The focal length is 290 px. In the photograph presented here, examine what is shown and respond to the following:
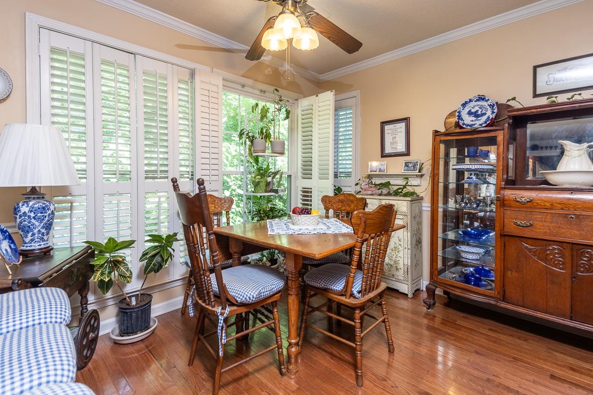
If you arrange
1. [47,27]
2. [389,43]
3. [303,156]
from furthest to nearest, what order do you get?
[303,156] > [389,43] > [47,27]

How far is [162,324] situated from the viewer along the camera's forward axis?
7.80 feet

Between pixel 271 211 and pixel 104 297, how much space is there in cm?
170

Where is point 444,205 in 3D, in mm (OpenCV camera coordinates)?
(1375, 73, 2693)

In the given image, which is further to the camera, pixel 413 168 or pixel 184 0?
pixel 413 168

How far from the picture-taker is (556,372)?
1.77m

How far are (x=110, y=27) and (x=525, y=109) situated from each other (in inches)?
127

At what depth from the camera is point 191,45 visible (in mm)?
2717

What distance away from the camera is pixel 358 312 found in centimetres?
169

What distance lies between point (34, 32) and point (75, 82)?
1.14 feet

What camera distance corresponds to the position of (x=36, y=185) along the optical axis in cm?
161

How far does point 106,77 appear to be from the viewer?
223cm

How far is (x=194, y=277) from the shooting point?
1637mm

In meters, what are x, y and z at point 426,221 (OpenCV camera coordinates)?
(1.39, 0.25, 3.07)

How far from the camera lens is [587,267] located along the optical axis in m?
1.90

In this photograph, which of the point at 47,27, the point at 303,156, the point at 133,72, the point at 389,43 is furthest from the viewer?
the point at 303,156

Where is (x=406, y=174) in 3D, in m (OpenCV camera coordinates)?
(1.19, -0.25, 3.15)

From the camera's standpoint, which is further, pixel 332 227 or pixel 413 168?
pixel 413 168

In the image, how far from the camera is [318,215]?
7.11ft

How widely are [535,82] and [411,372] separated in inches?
97.9

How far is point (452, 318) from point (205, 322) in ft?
6.85

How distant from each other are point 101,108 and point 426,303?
3.14m

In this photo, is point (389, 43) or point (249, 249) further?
point (389, 43)
